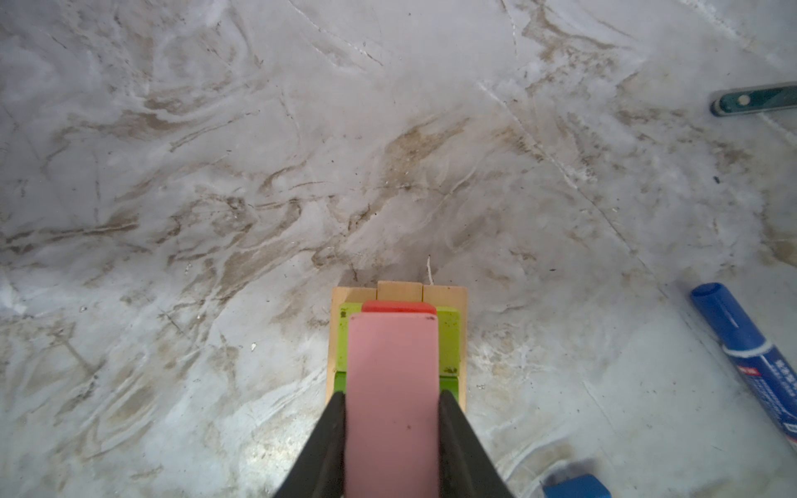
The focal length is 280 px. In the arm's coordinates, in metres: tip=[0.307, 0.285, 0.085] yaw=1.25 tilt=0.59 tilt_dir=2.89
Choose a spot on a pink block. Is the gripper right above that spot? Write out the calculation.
Pink block: pixel (391, 460)
Going straight down, the gripper lands at: (389, 407)
Offset right in the picture ≈ 0.001 m
Offset up in the picture ≈ -0.009 m
Picture right, in the arm's axes = (cos(yaw), sin(yaw)) = (cos(1.25), sin(1.25)) = (0.315, 0.949)
Picture up, in the arm's axes = (-sin(yaw), cos(yaw)) = (-0.949, 0.315)
Move = offset right × picture right + offset up × picture up = 0.001 × (0.315, 0.949) + (-0.009) × (-0.949, 0.315) = (0.009, -0.002) m
Goal = tip + move = (0.307, 0.285) + (0.009, -0.002) = (0.316, 0.283) m
Length of the move = √(0.009² + (-0.002)²) = 0.009 m
Lined up (within 0.02 m)? 0.009 < 0.02, so yes
